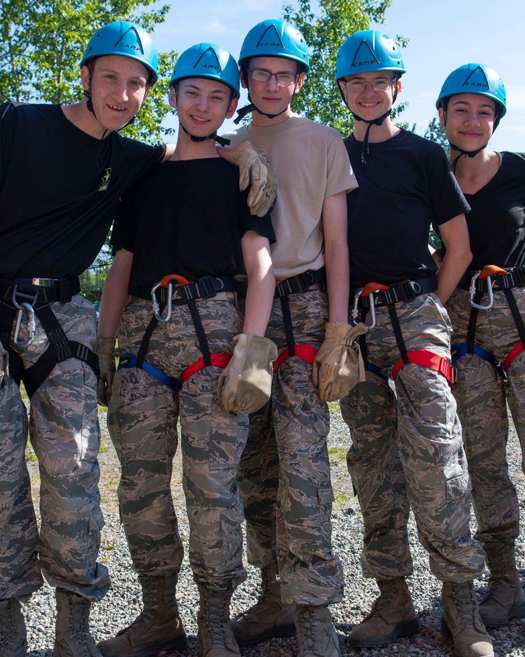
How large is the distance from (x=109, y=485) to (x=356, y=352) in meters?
4.05

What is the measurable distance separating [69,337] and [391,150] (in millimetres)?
2059

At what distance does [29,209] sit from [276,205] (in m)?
1.30

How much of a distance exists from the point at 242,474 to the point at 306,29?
25.1 metres

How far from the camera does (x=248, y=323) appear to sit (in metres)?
3.55

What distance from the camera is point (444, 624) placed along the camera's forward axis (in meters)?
3.81

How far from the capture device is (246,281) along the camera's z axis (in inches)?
157

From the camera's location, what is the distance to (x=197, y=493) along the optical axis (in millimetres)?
3471

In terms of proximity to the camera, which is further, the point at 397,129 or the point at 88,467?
the point at 397,129

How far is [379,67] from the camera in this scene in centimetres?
395

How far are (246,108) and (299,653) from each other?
9.45 ft

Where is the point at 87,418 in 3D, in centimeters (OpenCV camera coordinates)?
(-85, 43, 344)

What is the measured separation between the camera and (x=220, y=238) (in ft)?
12.1

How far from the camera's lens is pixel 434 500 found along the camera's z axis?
3590 millimetres

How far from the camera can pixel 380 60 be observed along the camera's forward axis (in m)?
3.95

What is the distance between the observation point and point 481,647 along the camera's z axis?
349 cm

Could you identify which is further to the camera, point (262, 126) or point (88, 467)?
point (262, 126)

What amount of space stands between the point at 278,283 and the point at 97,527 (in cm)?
155

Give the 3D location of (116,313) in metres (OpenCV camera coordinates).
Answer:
(-0.82, -0.09, 4.00)

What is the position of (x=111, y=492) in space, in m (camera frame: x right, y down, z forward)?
(-1.42, 1.54, 6.71)
